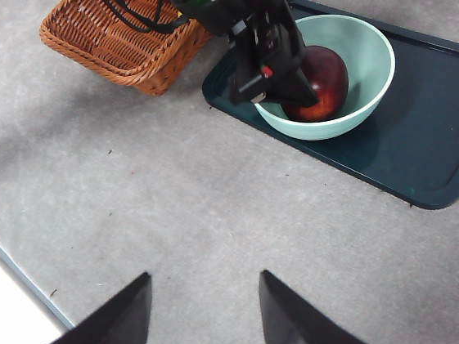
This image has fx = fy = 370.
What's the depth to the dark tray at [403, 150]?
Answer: Around 0.32m.
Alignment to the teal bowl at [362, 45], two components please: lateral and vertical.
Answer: 0.14m to the right, 0.08m up.
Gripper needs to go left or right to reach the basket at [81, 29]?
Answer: Left.
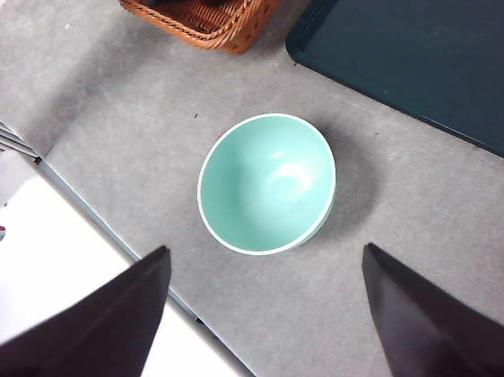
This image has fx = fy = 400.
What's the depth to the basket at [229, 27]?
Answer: Around 0.39m.
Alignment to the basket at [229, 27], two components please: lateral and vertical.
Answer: 0.04m to the left, 0.05m up.
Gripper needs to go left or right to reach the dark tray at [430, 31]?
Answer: Right.
